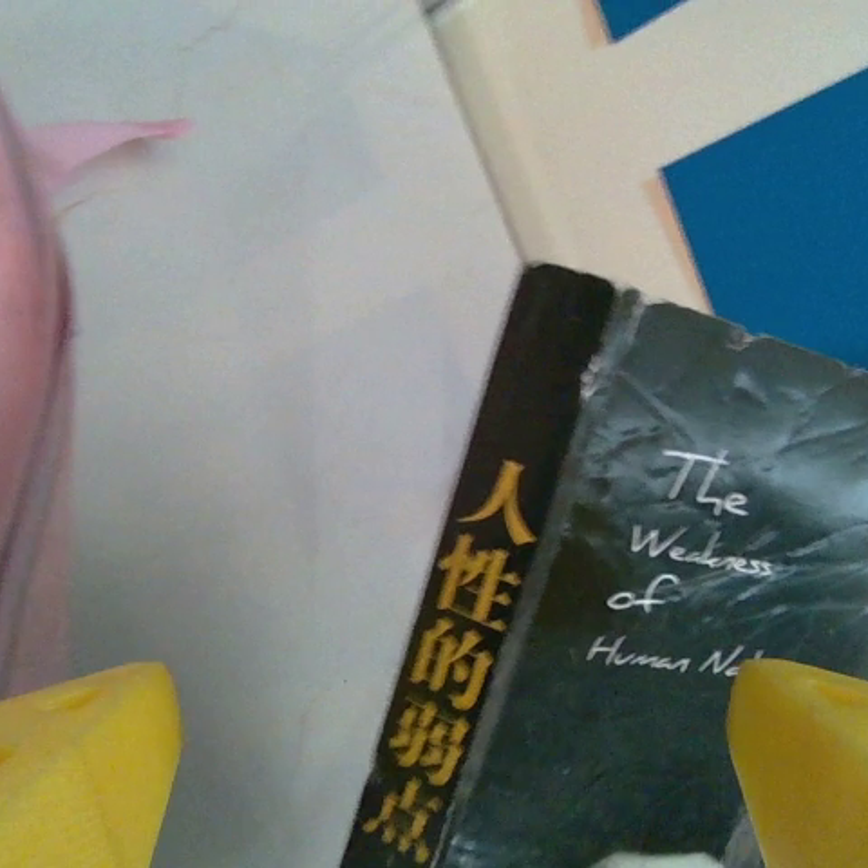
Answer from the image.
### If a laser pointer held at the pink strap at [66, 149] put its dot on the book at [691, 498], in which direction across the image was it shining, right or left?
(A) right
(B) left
A

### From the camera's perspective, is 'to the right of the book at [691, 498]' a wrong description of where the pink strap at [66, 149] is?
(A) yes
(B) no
A

